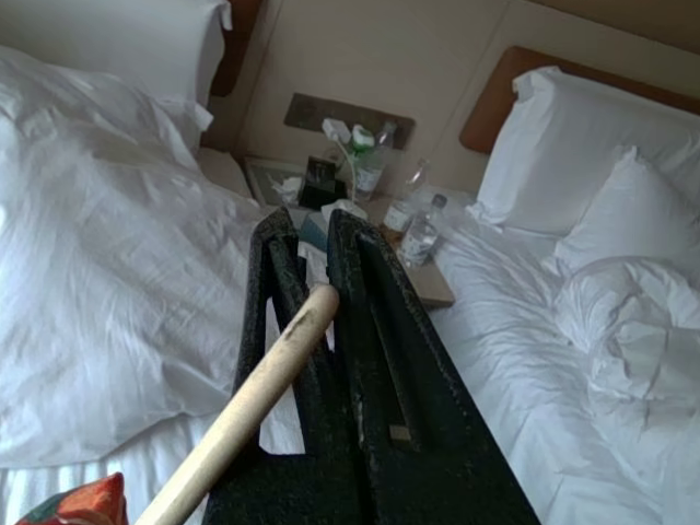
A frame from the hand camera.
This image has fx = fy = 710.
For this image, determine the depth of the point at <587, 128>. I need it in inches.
Estimated at 73.6 in.

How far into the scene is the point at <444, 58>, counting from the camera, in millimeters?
The camera is 1793 mm from the point at <444, 58>.

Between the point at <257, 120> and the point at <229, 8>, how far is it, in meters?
0.406 m or so.

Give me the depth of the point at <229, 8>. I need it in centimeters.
136.6 cm, roughly.

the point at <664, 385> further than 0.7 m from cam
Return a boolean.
true

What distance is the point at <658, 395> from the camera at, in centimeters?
The camera is 137.3 cm from the point at <658, 395>.

